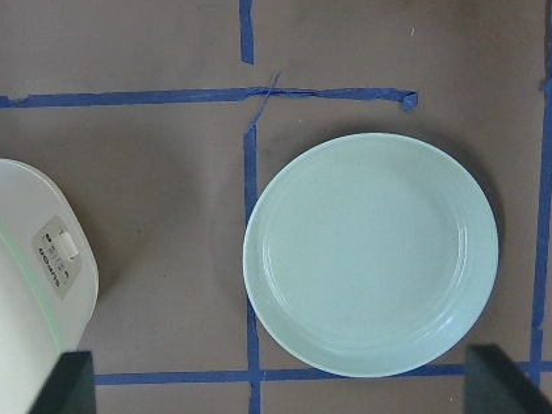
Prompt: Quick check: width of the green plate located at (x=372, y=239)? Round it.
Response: 20 centimetres.

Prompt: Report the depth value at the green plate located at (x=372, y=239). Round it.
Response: 49 centimetres.

